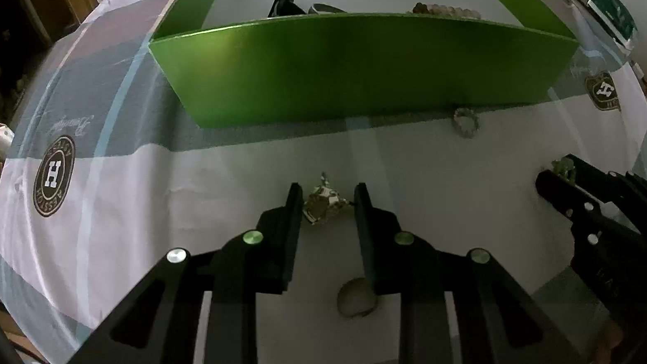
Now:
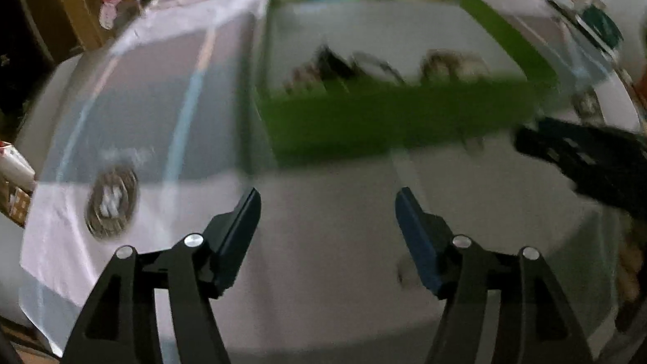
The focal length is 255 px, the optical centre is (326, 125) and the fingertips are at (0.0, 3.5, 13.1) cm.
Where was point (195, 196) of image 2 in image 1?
[116, 170]
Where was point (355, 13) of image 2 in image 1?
out of view
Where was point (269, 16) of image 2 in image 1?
out of view
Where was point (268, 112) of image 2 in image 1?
[171, 58]
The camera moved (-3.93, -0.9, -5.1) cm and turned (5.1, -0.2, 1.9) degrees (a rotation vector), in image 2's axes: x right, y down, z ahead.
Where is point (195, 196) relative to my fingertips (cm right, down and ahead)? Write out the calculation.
Match in image 1: (116, 170)
Lens distortion: too large to triangulate
Estimated depth ≈ 17.8 cm
Right of the camera ≈ -10.4 cm
Down from the camera ≈ 5.7 cm
Offset = (right, down, depth) - fingertips = (-10.4, 5.7, 17.8) - (0.0, 3.5, 13.1) = (-10.4, 2.2, 4.7) cm
Between the fingers? no
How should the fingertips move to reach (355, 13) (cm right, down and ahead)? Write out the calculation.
Match in image 1: out of view, so can't triangulate
Estimated depth ≈ 30.8 cm
Right of the camera ≈ 3.8 cm
Down from the camera ≈ -14.5 cm
Offset = (right, down, depth) - fingertips = (3.8, -14.5, 30.8) - (0.0, 3.5, 13.1) = (3.8, -18.0, 17.7) cm
Between the fingers? no
